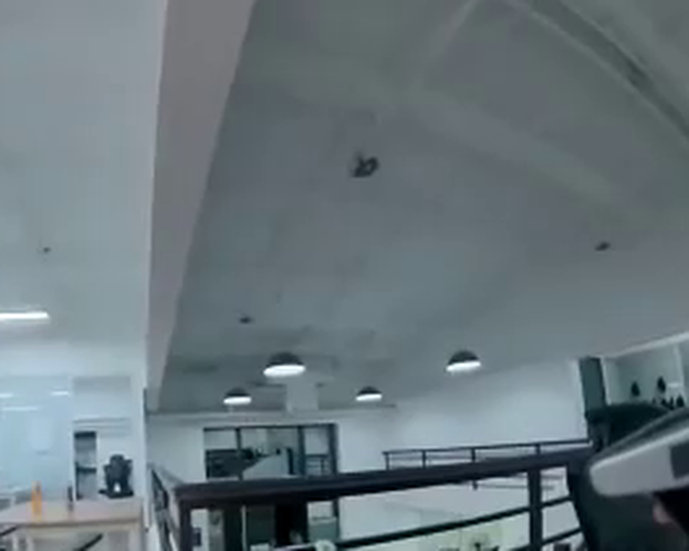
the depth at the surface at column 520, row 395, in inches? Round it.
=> about 279 in
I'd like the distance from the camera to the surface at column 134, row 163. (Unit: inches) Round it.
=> about 127 in
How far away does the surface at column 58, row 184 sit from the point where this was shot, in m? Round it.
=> about 3.13 m
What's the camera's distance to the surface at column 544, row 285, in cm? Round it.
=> about 662 cm
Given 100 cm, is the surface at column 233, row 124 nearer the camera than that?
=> no
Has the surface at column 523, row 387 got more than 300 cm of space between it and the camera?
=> yes
